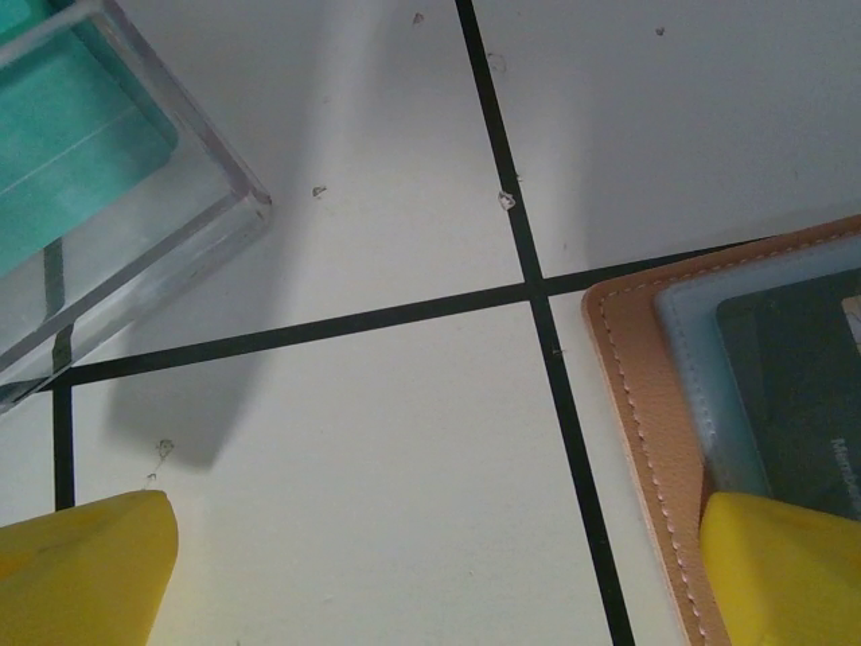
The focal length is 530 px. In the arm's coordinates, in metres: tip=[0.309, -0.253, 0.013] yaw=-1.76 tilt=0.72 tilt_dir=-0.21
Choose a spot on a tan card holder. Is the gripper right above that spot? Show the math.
Tan card holder: at (665, 456)
Spot straight below the gripper: (434, 516)
Error right in the picture ≈ 0.043 m
Error up in the picture ≈ 0.011 m
Picture right, in the arm's axes = (cos(yaw), sin(yaw)) = (cos(-1.76), sin(-1.76)) = (-0.188, -0.982)
Picture up, in the arm's axes = (-sin(yaw), cos(yaw)) = (0.982, -0.188)
Move = error right × picture right + error up × picture up = 0.043 × (-0.188, -0.982) + 0.011 × (0.982, -0.188) = (0.003, -0.044) m
Goal = tip + move = (0.309, -0.253) + (0.003, -0.044) = (0.312, -0.297) m
Length of the move = √(0.003² + (-0.044)²) = 0.044 m
Lined up (within 0.02 m)? 0.044 ≥ 0.02, so no
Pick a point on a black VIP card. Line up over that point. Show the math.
Black VIP card: at (794, 335)
Spot straight below the gripper: (434, 516)
Error right in the picture ≈ 0.066 m
Error up in the picture ≈ 0.033 m
Picture right, in the arm's axes = (cos(yaw), sin(yaw)) = (cos(-1.76), sin(-1.76)) = (-0.188, -0.982)
Picture up, in the arm's axes = (-sin(yaw), cos(yaw)) = (0.982, -0.188)
Move = error right × picture right + error up × picture up = 0.066 × (-0.188, -0.982) + 0.033 × (0.982, -0.188) = (0.020, -0.071) m
Goal = tip + move = (0.309, -0.253) + (0.020, -0.071) = (0.329, -0.324) m
Length of the move = √(0.020² + (-0.071)²) = 0.074 m
Already lined up (within 0.02 m)? 0.074 ≥ 0.02, so no
